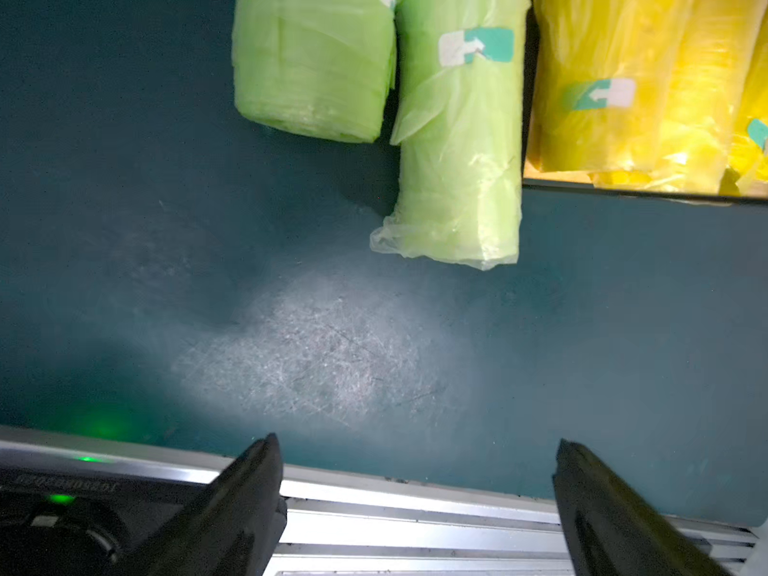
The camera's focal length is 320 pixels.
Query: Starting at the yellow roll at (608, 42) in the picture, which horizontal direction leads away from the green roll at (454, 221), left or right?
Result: Right.
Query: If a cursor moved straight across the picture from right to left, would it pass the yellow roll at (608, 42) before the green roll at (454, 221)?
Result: Yes.
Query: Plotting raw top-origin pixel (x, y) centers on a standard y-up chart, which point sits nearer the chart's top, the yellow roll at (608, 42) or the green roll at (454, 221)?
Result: The green roll.
